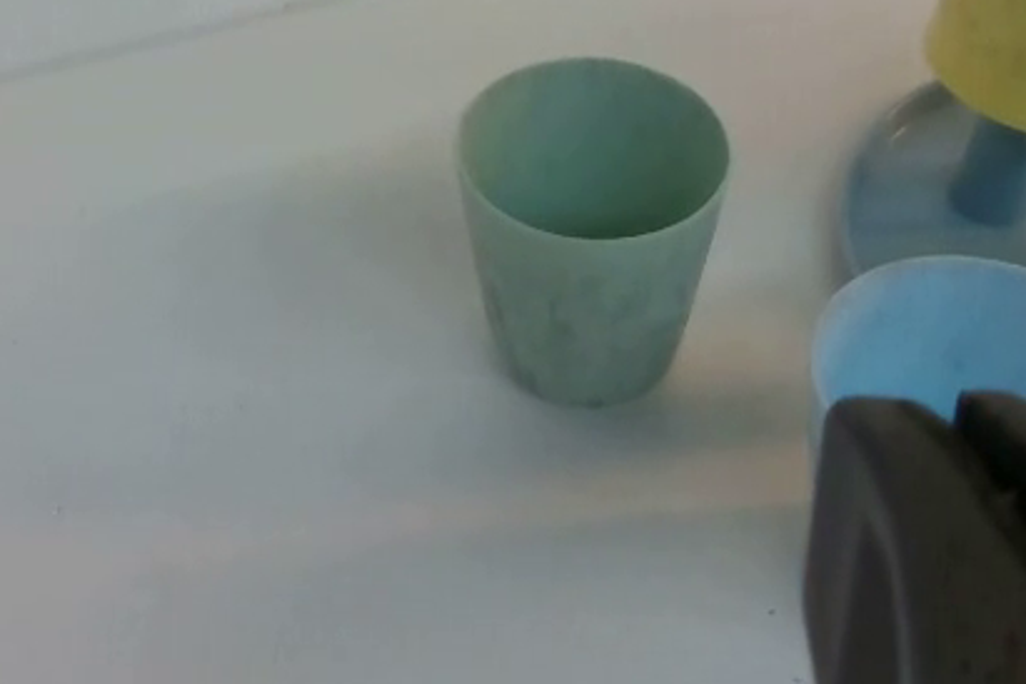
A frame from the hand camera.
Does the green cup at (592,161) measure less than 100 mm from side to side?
yes
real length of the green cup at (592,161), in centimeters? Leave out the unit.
11.0
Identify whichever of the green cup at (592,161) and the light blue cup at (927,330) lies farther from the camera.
green cup
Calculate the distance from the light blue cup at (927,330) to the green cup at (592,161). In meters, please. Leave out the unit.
0.121
